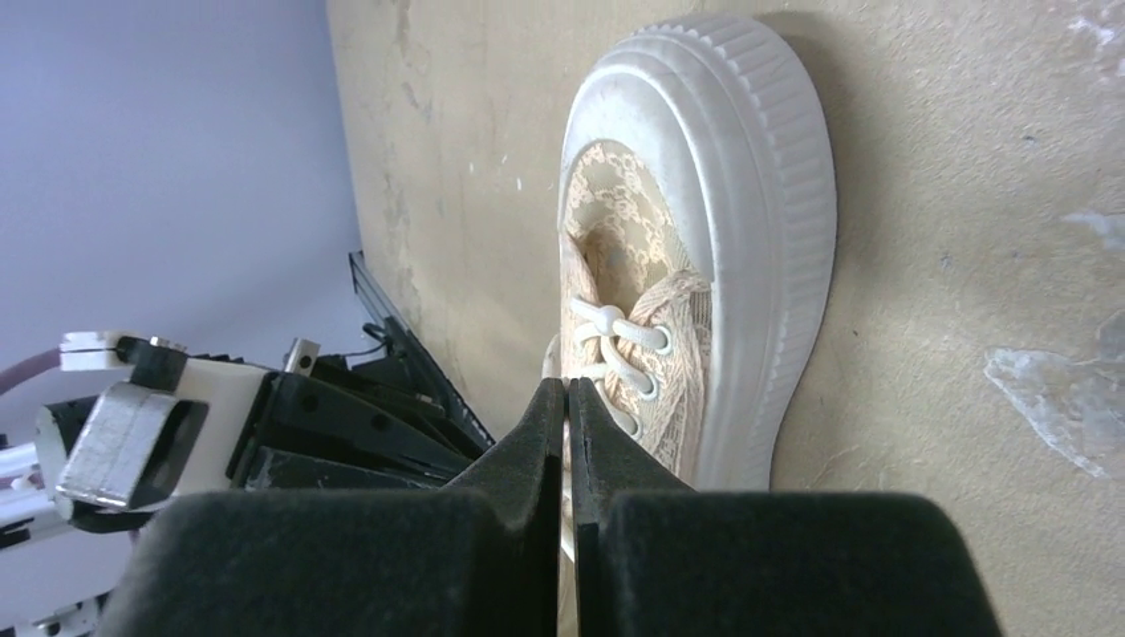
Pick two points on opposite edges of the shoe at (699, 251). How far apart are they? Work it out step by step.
True size ≈ 8.8 cm
Edges: (560, 243), (832, 259)
Size in the image = √((832 - 560)² + (259 - 243)²) = 272 px
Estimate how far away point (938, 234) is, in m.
0.14
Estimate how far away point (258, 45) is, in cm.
68.1
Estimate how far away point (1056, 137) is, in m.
0.12
